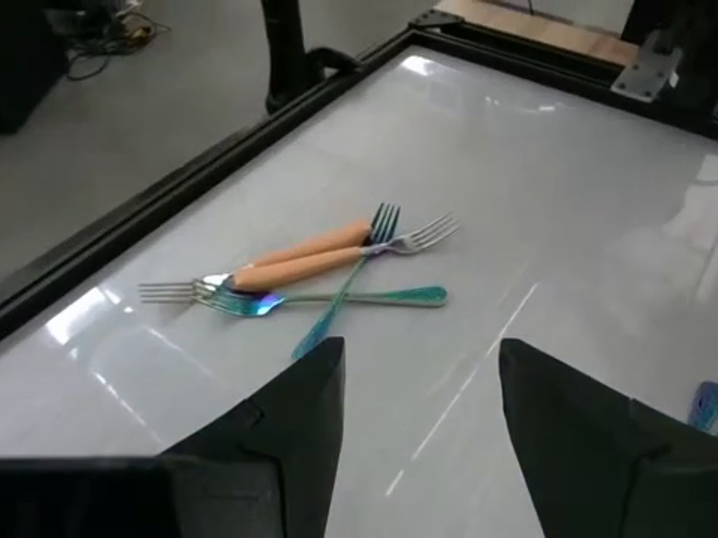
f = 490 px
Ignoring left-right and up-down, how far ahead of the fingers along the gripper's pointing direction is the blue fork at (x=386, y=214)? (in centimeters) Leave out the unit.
35.4
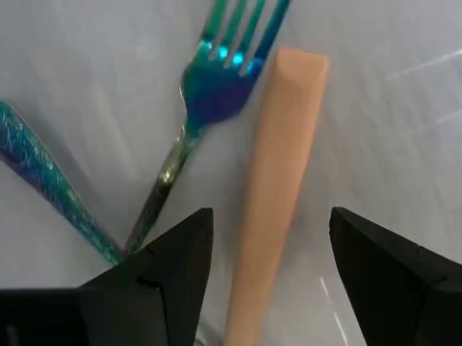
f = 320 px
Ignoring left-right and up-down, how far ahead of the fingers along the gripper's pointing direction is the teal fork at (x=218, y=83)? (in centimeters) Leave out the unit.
2.2
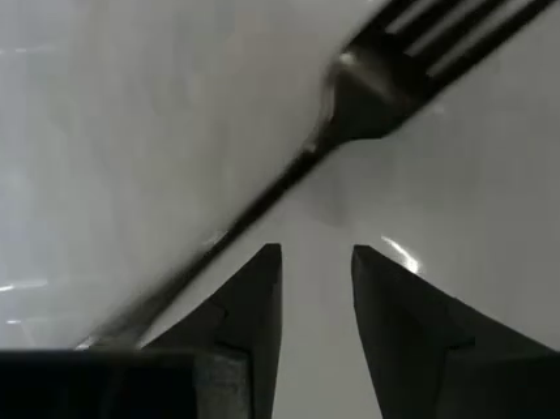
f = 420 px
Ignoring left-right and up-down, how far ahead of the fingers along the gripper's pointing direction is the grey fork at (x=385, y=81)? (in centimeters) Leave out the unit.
1.0
